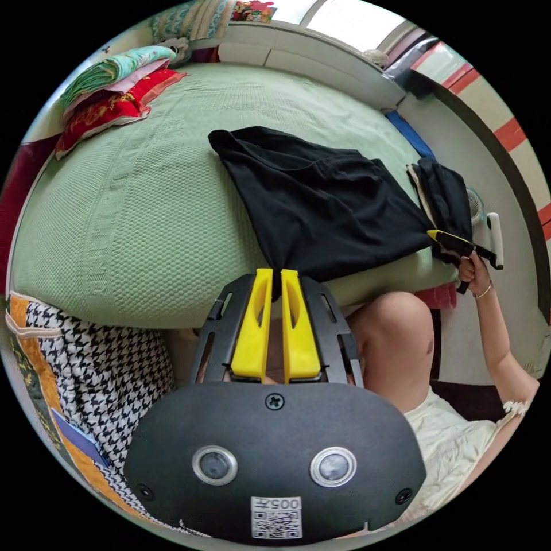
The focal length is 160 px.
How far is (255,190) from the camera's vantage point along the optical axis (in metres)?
0.23

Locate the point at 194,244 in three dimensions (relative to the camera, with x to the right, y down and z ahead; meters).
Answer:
(-0.115, -0.049, 0.199)

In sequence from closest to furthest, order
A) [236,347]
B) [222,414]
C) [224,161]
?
[222,414], [236,347], [224,161]

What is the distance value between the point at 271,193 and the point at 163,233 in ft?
0.58

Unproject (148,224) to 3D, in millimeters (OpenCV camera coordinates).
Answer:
(-186, -81, 179)

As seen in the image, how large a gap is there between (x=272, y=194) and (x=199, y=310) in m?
0.21

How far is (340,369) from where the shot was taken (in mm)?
62

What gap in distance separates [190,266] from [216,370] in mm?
173

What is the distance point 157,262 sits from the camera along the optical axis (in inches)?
7.10

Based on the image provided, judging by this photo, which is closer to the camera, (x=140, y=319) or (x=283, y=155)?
(x=140, y=319)

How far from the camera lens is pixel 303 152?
277 mm

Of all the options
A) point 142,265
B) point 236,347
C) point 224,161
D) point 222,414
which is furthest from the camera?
point 224,161

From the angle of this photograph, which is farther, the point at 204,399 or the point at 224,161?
the point at 224,161

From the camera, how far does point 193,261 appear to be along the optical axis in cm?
19.8

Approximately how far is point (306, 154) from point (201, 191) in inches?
9.01

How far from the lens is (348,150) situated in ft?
1.07

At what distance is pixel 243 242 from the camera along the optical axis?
0.22 metres

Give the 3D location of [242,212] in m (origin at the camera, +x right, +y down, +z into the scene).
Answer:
(-0.054, -0.102, 0.225)

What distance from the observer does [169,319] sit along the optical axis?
7.92 inches

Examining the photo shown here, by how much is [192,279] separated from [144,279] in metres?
0.07

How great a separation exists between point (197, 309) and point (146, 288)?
78 millimetres

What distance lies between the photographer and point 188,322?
8.65 inches
